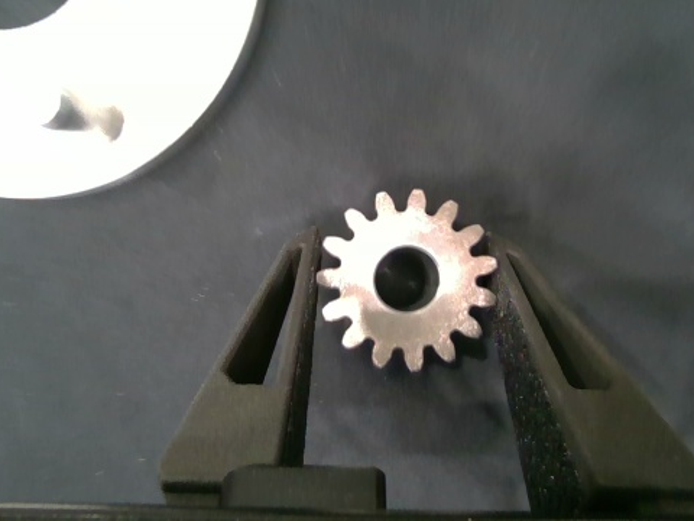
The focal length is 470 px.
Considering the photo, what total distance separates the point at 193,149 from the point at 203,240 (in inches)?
1.05

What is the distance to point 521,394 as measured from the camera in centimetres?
9.3

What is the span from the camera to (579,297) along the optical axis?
135 millimetres

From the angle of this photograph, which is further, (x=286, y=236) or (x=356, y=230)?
(x=286, y=236)

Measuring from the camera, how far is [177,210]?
0.455 ft

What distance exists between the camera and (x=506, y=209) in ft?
0.438

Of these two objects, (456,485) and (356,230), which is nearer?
(356,230)

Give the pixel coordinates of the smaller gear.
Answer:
(407,282)

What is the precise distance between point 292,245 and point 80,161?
68 millimetres

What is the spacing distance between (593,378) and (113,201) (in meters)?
0.132

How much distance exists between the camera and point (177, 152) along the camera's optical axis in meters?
0.138

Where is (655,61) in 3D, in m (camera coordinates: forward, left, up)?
(0.130, -0.088, 0.057)

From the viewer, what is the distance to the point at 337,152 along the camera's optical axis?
135 mm

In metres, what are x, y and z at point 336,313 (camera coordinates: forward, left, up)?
(0.109, 0.002, -0.012)

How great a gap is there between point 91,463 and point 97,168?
8.9cm

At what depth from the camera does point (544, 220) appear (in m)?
0.134

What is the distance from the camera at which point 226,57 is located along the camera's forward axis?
0.421ft

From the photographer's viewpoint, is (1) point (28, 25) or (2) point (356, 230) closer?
(2) point (356, 230)
